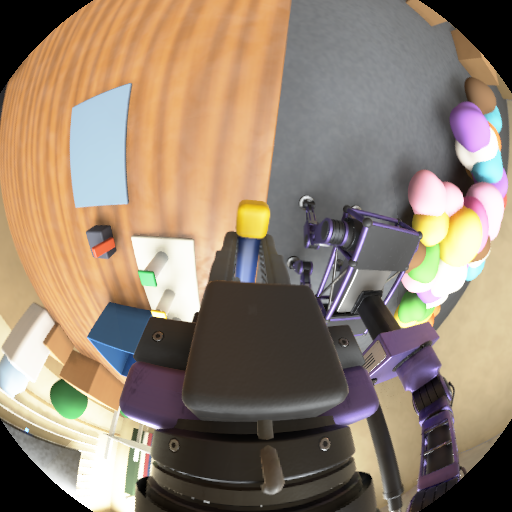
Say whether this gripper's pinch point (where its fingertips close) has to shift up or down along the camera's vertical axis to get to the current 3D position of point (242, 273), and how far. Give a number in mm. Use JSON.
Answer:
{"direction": "down", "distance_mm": 30}

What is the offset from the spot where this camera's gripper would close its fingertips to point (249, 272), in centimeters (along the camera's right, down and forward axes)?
(0.1, 2.9, -0.3)

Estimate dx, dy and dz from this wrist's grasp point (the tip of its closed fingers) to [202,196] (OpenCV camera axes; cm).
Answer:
(-7.6, -7.8, 9.7)

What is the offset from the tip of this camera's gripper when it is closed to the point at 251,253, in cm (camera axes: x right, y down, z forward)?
(0.3, 1.2, -1.3)

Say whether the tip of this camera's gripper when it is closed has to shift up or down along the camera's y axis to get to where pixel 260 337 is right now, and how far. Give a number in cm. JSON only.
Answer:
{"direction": "down", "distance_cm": 3.1}

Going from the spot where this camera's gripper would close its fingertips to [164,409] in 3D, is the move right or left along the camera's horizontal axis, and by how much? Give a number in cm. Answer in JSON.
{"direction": "left", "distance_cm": 1.7}

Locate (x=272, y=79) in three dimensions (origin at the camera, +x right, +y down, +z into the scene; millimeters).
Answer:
(24, -254, 175)

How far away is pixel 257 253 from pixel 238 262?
19mm

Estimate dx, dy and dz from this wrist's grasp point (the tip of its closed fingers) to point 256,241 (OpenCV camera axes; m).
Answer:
(0.007, 0.002, -0.018)

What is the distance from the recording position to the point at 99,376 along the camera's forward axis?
23.41 inches

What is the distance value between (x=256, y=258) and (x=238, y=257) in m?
0.02

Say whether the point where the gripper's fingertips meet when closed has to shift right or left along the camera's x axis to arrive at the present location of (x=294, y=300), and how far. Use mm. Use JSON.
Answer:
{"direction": "right", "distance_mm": 17}

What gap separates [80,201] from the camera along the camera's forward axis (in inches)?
9.28

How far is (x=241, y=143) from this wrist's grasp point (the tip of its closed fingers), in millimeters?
159

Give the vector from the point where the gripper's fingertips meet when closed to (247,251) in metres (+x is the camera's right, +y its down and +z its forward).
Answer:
(0.000, 0.010, -0.015)

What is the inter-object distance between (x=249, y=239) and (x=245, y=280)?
42 mm

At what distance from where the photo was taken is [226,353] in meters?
0.03

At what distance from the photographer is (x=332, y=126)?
0.79 meters

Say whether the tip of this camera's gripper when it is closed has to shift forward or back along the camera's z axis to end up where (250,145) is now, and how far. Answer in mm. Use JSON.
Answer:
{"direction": "forward", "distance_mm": 62}

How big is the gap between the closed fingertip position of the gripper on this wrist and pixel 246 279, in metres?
0.04
